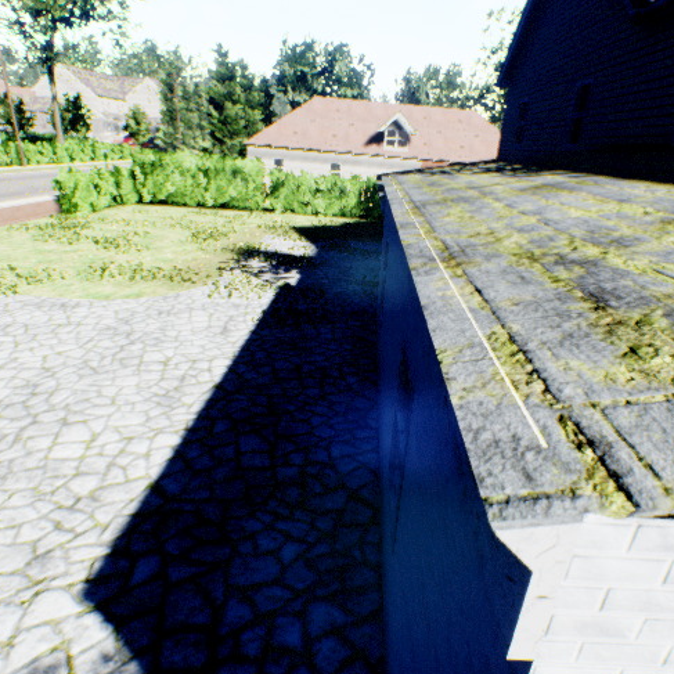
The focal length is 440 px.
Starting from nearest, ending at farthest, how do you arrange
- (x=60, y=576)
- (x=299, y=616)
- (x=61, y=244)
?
(x=299, y=616), (x=60, y=576), (x=61, y=244)

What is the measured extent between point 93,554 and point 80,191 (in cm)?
2124

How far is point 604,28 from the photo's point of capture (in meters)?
10.2

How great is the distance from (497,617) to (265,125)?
55002 mm

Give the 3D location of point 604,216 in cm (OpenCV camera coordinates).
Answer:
(186, -83, 291)

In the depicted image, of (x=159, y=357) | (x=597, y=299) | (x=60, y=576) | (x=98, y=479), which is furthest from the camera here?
(x=159, y=357)

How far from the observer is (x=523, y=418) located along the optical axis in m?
1.01

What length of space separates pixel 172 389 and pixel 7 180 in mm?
33511

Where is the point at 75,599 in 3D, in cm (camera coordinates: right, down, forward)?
(-239, 244, 434)

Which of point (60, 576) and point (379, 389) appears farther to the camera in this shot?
point (379, 389)

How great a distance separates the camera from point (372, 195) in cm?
2643

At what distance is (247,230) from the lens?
69.4 feet

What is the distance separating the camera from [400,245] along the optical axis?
4344 mm

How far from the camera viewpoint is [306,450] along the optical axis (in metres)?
6.41

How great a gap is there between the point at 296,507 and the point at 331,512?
1.40 feet

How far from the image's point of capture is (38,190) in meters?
29.3

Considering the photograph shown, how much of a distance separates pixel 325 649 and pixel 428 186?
5.82m

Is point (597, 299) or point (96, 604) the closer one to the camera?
point (597, 299)

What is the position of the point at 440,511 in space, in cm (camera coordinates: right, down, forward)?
(46, 76, 190)

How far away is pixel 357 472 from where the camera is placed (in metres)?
6.00

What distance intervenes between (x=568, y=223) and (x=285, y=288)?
36.0 feet

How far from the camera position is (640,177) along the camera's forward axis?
439 centimetres

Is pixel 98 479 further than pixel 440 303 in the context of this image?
Yes
